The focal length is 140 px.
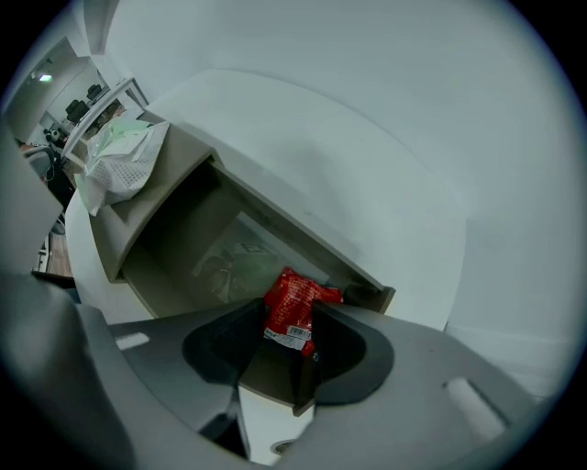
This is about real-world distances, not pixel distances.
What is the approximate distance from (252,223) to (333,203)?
0.09 metres

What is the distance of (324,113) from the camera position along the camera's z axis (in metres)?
0.19

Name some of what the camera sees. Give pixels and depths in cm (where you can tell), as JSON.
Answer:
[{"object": "brown cardboard tray", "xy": [174, 197]}, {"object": "red packet", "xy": [297, 296], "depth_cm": 10.7}]

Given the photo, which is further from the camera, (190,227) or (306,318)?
(190,227)

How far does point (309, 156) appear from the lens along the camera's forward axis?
16.2 centimetres

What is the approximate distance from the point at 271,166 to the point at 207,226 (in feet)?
0.32

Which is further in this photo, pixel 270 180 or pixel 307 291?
pixel 270 180

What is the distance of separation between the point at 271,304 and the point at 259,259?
0.139 feet

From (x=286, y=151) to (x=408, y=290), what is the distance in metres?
0.24

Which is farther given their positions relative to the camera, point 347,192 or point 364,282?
point 347,192

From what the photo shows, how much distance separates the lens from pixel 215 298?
116mm

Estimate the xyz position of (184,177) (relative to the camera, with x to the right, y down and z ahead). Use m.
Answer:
(-0.066, -0.034, 0.071)

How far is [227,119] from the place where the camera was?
0.559 feet

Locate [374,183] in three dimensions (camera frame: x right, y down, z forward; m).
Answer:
(0.112, -0.065, 0.163)

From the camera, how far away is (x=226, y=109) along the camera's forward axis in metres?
0.18

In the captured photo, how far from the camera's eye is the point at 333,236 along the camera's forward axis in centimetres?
14.2

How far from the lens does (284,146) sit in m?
0.16

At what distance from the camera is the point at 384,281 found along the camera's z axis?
13.6 cm
